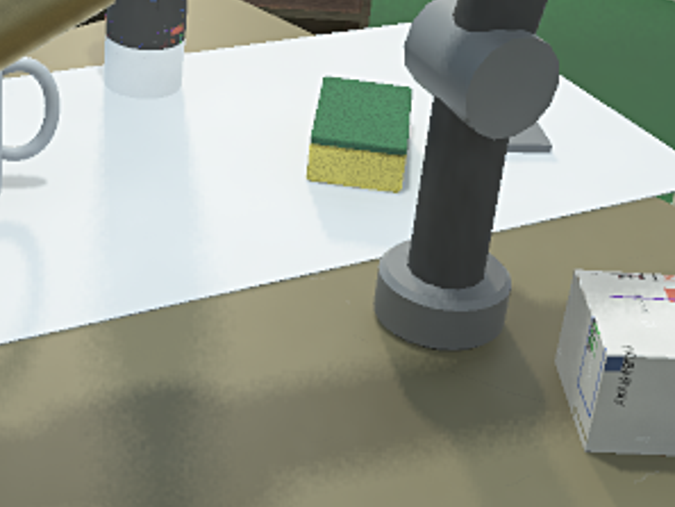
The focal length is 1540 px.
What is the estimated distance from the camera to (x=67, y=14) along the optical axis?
2.236ft

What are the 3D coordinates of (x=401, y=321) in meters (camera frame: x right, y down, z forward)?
(0.037, 0.040, 0.905)

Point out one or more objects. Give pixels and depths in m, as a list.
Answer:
- sponge (360, 135): 1.055 m

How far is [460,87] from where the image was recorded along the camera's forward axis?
2.686ft

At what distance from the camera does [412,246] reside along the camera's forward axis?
908 mm

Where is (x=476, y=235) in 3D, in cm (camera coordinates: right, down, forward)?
(8.0, -1.1, 88.6)

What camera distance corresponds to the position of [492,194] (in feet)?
2.876

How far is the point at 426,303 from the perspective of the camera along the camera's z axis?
0.891 m

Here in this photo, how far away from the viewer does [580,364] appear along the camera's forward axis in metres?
0.857

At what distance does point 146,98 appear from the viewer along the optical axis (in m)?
1.147

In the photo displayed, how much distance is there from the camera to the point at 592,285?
0.865 metres
